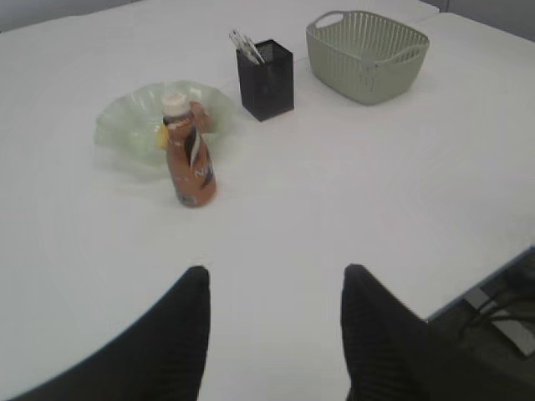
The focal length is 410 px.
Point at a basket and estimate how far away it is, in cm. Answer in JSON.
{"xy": [369, 50], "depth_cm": 84.7}
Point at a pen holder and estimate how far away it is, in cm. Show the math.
Position in the image: (266, 83)
Opposite edges: (263, 41), (271, 117)
Apparent size = sqrt((271 - 263)^2 + (117 - 41)^2) = 76 px
Physical size ≈ 13.0 cm
Depth = focal length * physical size / apparent size = 410 * 13.0 / 76 = 70.1 cm
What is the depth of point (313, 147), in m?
0.653
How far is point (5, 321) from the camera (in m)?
0.465
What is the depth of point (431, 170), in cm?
59.5
